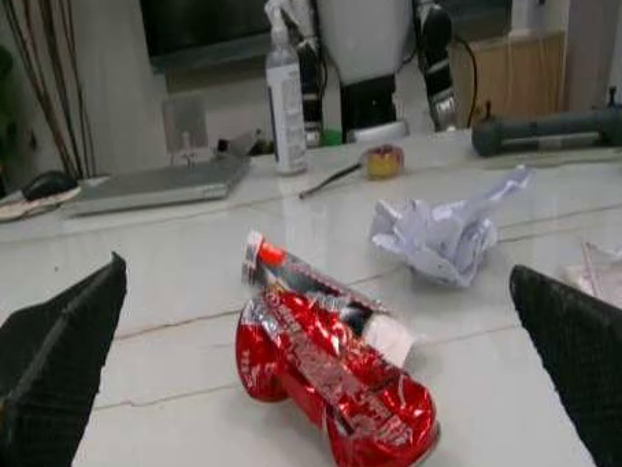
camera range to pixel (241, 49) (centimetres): 229.9
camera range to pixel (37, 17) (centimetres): 228.3
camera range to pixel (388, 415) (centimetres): 22.1
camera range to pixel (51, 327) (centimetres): 8.2
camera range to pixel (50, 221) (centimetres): 74.2
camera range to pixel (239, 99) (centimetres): 249.8
